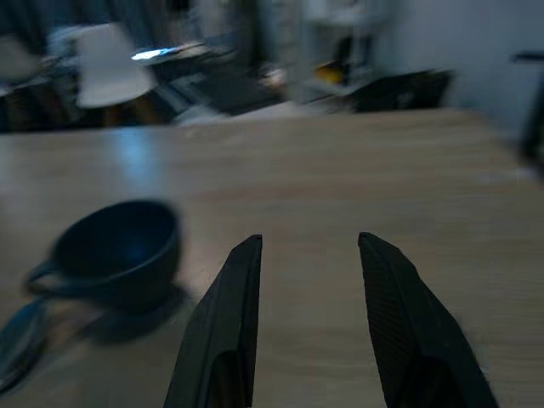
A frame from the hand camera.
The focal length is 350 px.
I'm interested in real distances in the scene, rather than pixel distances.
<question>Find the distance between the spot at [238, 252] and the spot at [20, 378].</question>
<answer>235 mm</answer>
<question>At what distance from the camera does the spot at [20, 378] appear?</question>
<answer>230 mm</answer>
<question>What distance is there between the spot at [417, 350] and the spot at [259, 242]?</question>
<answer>49 mm</answer>
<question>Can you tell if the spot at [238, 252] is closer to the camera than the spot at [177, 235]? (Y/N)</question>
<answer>Y</answer>
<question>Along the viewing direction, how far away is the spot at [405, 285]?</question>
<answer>78 mm</answer>
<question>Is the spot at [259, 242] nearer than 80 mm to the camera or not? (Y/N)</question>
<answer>N</answer>
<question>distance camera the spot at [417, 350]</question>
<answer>66 mm</answer>
